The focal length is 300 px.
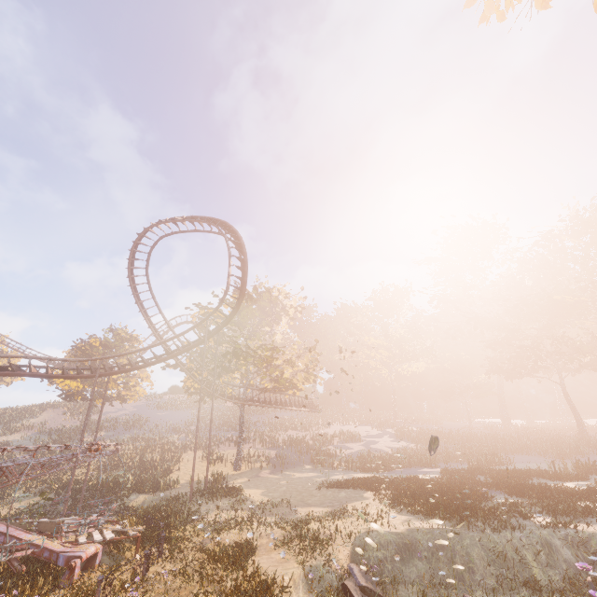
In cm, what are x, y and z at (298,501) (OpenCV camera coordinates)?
(-3, 1243, 1828)

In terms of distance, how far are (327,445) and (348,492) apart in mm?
21149

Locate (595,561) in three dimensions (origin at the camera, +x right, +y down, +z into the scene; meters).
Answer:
(9.15, 8.09, 9.20)

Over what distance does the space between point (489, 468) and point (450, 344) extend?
4087 centimetres

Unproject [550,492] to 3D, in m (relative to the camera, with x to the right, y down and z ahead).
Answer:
(12.66, 9.71, 14.98)

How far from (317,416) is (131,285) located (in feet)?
172

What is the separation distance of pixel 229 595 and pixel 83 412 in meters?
63.2

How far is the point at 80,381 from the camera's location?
3550cm

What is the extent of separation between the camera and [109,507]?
12.5 metres

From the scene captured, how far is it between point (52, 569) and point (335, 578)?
30.9 feet

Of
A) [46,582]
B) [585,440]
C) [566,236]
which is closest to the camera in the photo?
[46,582]

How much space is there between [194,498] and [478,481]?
1835 centimetres

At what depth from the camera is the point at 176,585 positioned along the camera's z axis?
9.12 m

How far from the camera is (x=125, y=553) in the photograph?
11898 millimetres

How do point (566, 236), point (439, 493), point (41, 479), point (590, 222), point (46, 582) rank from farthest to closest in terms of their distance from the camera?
1. point (566, 236)
2. point (590, 222)
3. point (41, 479)
4. point (439, 493)
5. point (46, 582)

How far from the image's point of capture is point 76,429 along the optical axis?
4434 centimetres

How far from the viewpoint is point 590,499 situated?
46.9ft

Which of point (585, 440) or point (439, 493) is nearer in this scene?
point (439, 493)

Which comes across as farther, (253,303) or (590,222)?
(590,222)

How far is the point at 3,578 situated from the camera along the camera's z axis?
33.0 ft

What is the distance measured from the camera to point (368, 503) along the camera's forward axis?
1620 centimetres

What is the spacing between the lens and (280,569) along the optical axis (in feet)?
32.7

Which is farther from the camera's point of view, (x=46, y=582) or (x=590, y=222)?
(x=590, y=222)
